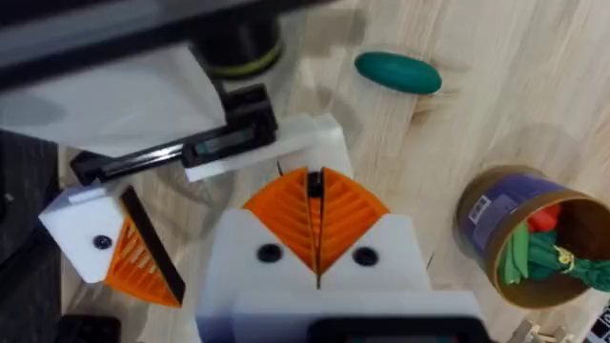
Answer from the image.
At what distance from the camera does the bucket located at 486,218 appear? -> Looks like 373 millimetres.
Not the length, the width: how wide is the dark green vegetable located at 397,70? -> Around 34 millimetres across.
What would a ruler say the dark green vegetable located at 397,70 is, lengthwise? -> I'd guess 92 millimetres.
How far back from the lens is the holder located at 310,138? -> The depth is 183 millimetres.
